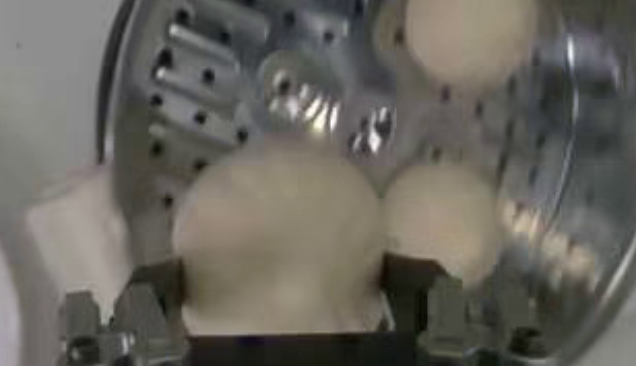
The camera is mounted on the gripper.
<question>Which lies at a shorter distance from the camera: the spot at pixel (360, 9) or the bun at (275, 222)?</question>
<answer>the bun at (275, 222)</answer>
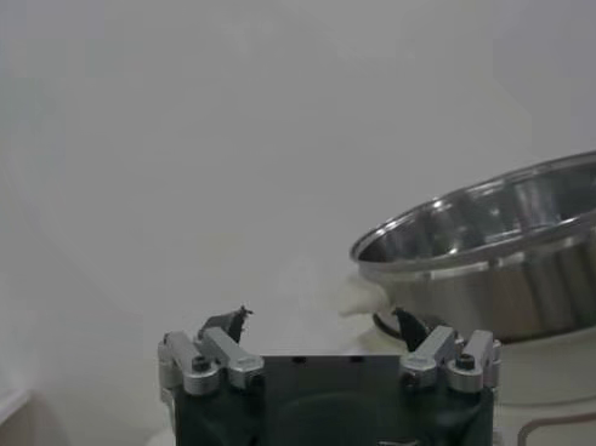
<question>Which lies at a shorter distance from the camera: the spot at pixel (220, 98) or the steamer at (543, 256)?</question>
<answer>the steamer at (543, 256)</answer>
